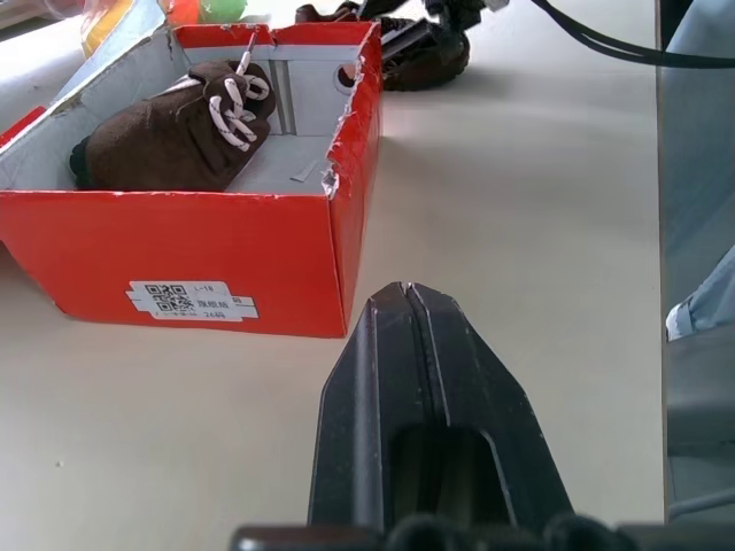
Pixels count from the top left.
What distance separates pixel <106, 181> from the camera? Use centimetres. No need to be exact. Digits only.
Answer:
21
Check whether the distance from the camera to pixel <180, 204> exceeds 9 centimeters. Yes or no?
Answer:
Yes
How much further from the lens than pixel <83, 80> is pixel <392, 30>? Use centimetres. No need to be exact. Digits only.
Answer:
12
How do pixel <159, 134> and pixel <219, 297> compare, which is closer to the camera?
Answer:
pixel <219, 297>
